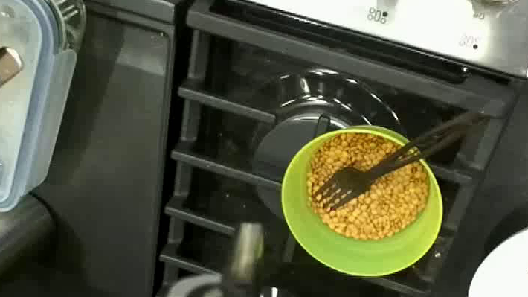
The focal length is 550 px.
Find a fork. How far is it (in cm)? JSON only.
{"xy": [349, 181], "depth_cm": 42.9}
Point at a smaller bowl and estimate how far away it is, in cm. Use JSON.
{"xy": [359, 258], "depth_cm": 43.6}
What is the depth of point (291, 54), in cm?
40.9
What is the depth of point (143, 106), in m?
0.47
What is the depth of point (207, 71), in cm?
46.4
